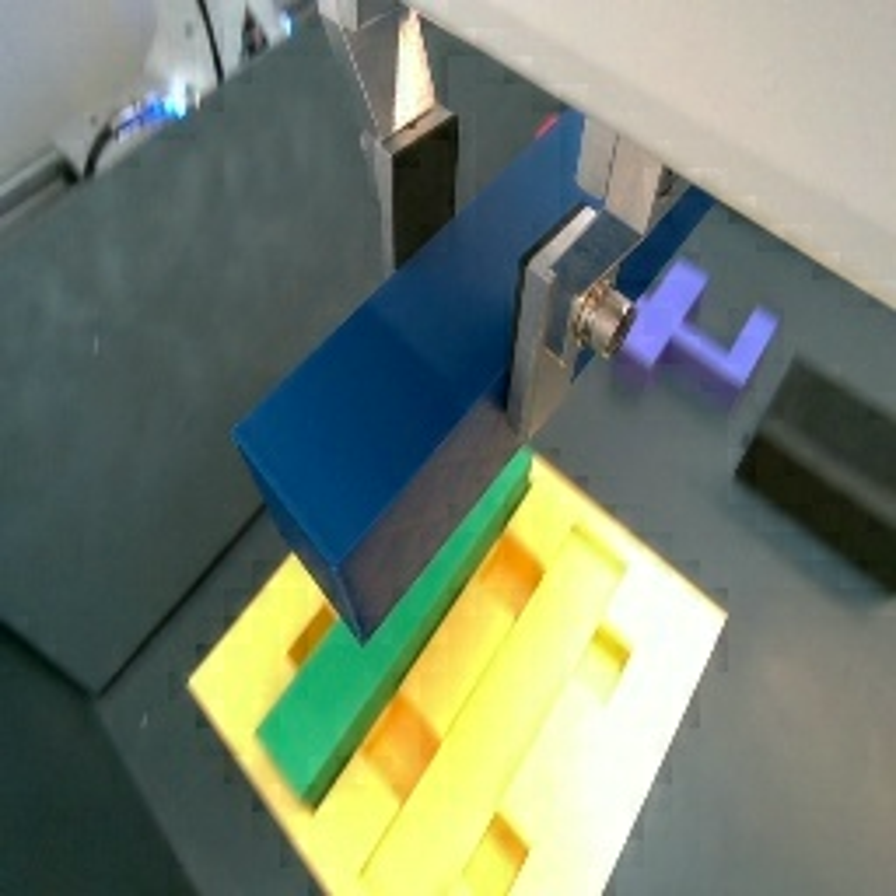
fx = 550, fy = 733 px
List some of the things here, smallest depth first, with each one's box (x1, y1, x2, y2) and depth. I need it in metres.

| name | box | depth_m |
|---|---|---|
| green block | [259, 448, 532, 805] | 0.291 |
| black block | [738, 360, 896, 588] | 0.429 |
| purple plastic part | [620, 262, 777, 399] | 0.460 |

